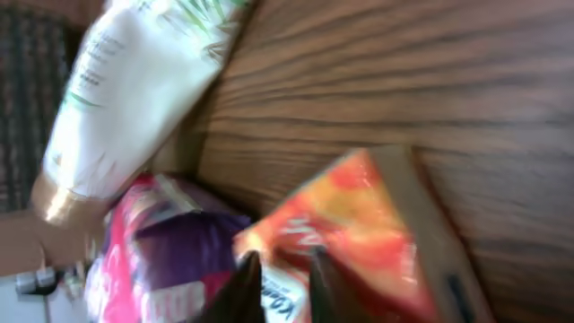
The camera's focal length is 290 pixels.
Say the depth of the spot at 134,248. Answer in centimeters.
approx. 11.9 cm
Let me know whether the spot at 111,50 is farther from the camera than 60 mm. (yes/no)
yes
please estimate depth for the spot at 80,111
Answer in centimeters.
approx. 15.0 cm
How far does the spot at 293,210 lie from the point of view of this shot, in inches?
approx. 3.5 in
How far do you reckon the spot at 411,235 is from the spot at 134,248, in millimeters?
approx. 107 mm
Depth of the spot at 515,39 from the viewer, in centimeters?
approx. 6.6 cm
